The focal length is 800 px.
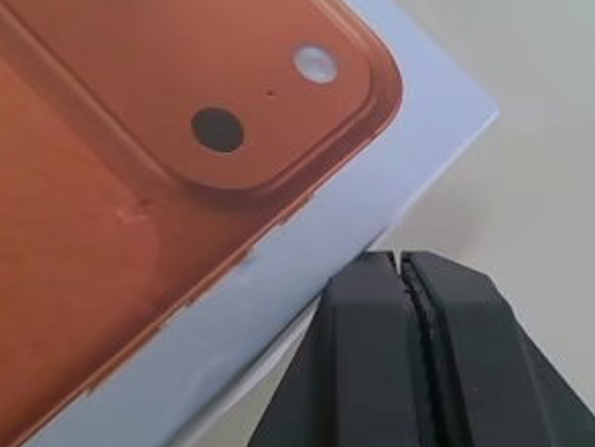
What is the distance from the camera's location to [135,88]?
0.100 m

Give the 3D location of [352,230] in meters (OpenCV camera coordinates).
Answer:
(0.007, 0.001, 0.101)

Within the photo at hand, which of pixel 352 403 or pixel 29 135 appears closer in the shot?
pixel 352 403

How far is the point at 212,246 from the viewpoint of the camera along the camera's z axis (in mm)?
94

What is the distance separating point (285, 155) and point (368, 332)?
0.033 metres

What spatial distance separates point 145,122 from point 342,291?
3.2 cm

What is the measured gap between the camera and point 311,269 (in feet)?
0.326

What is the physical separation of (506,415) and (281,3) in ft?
0.233

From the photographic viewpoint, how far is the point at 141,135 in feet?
0.318

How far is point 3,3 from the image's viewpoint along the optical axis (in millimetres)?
99

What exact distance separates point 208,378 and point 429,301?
25 millimetres

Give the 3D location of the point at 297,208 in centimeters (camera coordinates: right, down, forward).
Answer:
(0.0, -0.2, 9.9)

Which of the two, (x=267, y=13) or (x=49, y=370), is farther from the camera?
(x=267, y=13)

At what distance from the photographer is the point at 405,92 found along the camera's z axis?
114 mm

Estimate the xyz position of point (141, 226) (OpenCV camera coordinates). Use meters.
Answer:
(-0.018, 0.000, 0.092)

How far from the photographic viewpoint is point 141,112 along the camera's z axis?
9.8cm

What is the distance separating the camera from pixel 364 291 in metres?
0.086

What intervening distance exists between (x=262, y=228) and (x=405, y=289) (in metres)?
0.019

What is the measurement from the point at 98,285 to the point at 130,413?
0.014m

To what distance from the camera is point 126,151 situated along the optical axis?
9.5 centimetres
